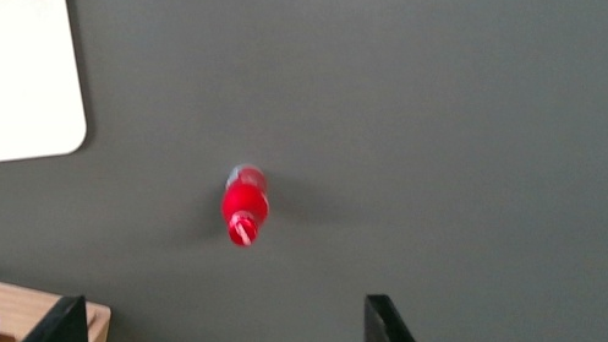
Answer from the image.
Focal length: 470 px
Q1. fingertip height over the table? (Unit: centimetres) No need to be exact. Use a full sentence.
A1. The tool tip's height over the table is 46 centimeters.

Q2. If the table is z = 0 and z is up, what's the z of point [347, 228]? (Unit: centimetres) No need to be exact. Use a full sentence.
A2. Relative to the table, the height of point [347, 228] is 0 centimeters.

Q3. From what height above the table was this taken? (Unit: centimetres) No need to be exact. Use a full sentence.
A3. The lens's height over the table is 61 centimeters.

